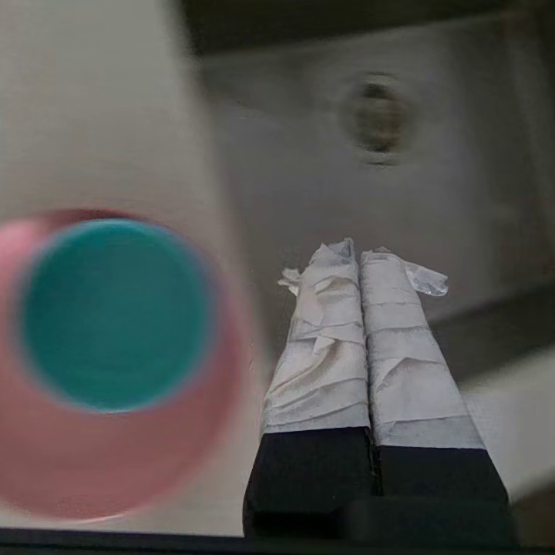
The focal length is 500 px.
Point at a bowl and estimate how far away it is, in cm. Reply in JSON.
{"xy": [118, 313], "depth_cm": 31.3}
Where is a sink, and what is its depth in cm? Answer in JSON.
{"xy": [465, 193], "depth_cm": 67.6}
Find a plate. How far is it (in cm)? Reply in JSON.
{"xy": [41, 455], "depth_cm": 31.7}
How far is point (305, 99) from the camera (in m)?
0.61
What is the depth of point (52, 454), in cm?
32.0
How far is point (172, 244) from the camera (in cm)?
30.3
